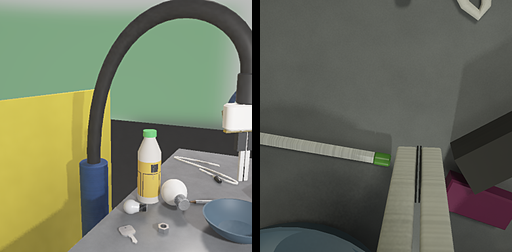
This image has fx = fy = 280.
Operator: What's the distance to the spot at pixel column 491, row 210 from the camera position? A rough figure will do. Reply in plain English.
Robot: It's 192 mm away.
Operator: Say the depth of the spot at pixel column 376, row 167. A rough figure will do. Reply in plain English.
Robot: About 207 mm.
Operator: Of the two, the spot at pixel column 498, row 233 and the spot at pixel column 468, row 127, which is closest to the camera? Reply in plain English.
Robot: The spot at pixel column 468, row 127 is closest.
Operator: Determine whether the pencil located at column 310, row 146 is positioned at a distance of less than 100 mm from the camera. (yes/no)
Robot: No
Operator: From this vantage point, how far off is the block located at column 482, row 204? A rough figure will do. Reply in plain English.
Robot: 191 mm or so.
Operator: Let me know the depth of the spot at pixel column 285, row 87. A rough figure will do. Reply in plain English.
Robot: Close to 192 mm.
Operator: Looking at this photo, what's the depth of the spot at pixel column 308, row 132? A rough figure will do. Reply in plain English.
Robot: Its depth is about 202 mm.
